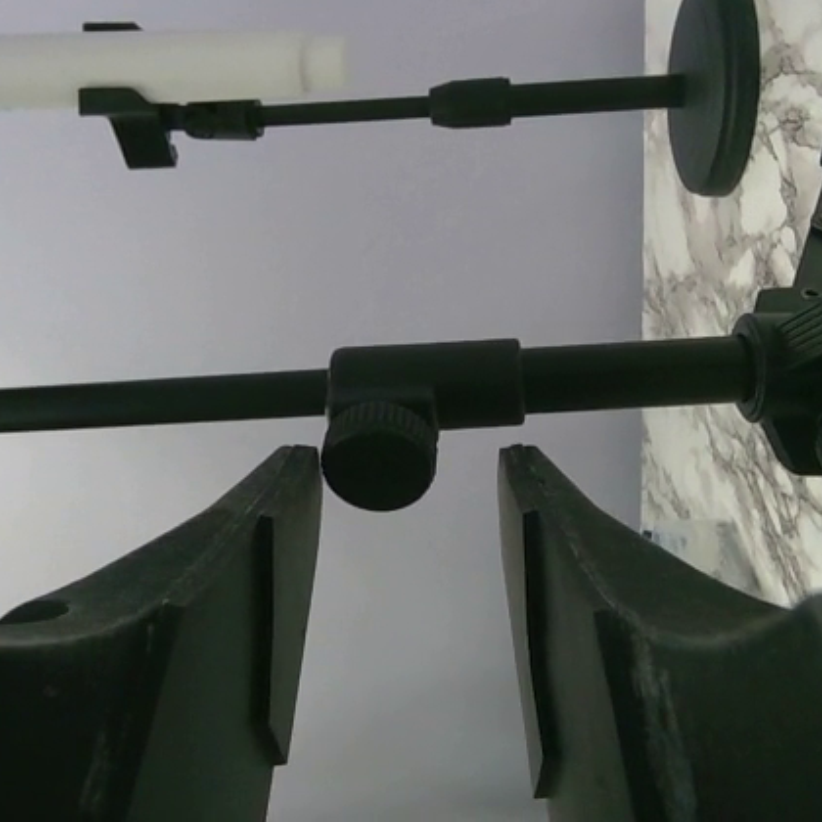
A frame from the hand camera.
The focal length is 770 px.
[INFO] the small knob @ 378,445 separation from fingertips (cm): 1.0
